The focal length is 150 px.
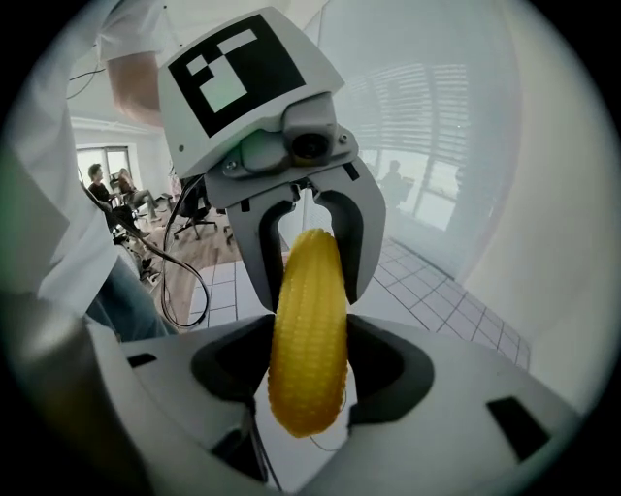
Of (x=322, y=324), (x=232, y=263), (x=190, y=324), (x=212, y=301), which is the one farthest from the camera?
(x=232, y=263)

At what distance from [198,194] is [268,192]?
180.4 cm

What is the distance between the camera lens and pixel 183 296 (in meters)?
0.941

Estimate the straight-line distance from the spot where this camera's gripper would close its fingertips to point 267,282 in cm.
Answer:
3.9

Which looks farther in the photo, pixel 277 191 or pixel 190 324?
pixel 190 324

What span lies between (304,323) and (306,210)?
44.87 inches

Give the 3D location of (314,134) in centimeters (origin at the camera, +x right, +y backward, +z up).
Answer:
(0.3, -7.4, 6.6)

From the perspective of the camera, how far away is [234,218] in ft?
0.357

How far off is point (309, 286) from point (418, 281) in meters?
0.348

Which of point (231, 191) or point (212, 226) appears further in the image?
point (212, 226)

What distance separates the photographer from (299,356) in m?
0.053

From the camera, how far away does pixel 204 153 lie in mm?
70

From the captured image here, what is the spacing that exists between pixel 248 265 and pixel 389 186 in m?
0.527

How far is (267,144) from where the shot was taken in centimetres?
8.8

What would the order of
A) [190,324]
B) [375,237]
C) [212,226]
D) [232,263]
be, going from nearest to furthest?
1. [375,237]
2. [190,324]
3. [232,263]
4. [212,226]

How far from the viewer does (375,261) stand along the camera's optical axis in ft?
0.390

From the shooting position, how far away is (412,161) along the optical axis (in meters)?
0.358

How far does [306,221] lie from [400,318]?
41.27 inches

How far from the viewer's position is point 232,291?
254 mm

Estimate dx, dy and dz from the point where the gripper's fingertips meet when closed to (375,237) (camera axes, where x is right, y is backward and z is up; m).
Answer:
(0.062, -0.008, 0.059)

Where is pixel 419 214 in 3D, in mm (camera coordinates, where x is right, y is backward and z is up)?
(336, -382, 94)

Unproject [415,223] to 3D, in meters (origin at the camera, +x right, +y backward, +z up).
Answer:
(0.332, -0.398, 0.069)

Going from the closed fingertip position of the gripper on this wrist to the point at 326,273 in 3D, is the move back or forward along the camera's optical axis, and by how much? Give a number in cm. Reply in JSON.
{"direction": "back", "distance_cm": 2.2}

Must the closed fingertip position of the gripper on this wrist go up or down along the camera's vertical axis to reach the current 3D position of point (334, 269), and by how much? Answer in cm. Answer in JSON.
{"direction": "up", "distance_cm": 3.8}

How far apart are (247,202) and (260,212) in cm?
1.4

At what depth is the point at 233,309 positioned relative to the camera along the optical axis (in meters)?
0.221

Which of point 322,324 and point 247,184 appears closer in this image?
point 322,324
